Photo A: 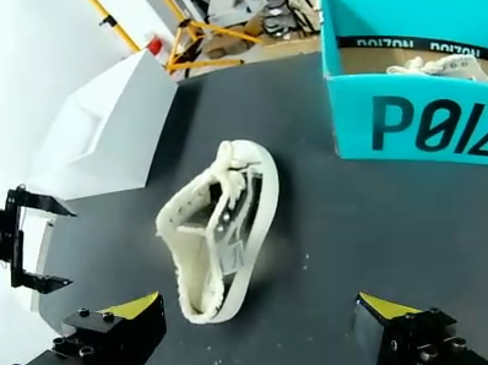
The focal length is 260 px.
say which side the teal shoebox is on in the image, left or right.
right

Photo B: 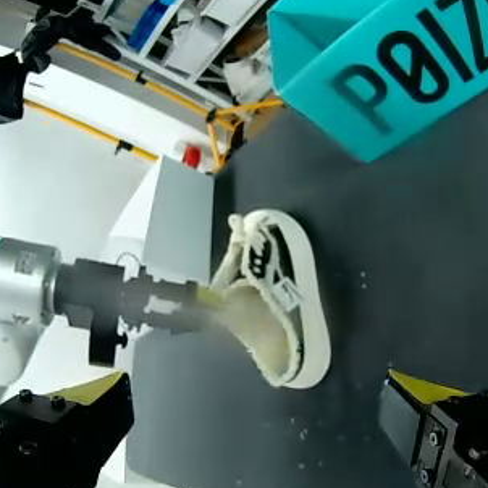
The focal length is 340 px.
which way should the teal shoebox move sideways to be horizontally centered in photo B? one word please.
left

